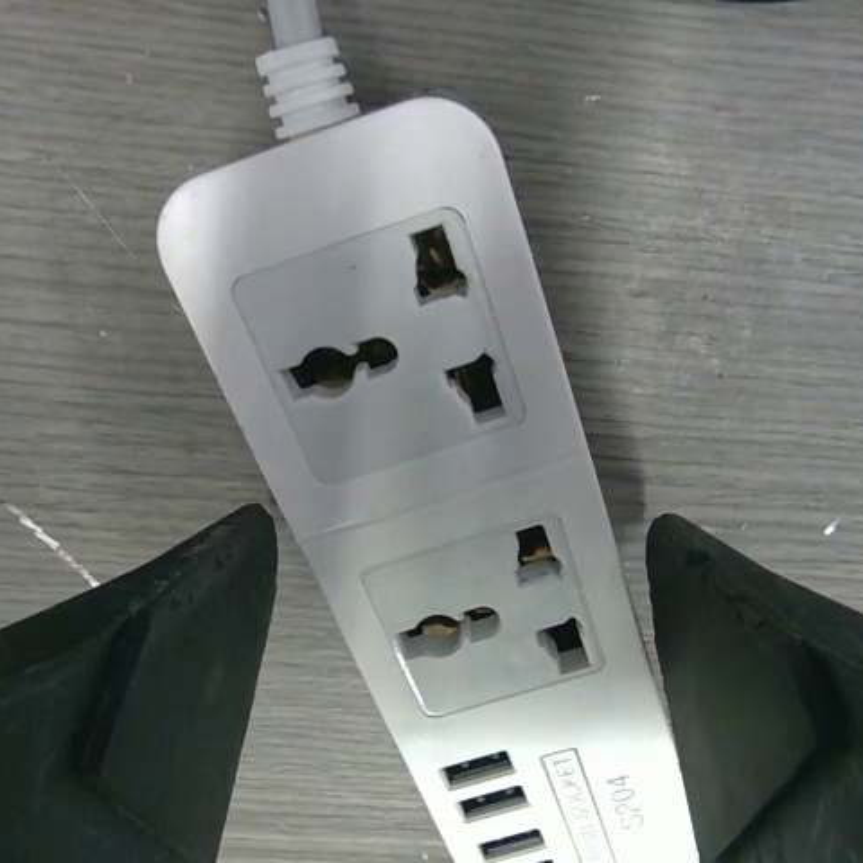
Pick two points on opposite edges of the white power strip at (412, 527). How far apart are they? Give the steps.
Physical size: about 4.7 cm
Opposite edges: (310, 562), (591, 468)
Size in the image = sqrt((591 - 310)^2 + (562 - 468)^2) = 296 px
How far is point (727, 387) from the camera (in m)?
0.149
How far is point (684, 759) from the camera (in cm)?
12.1
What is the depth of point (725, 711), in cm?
10.1
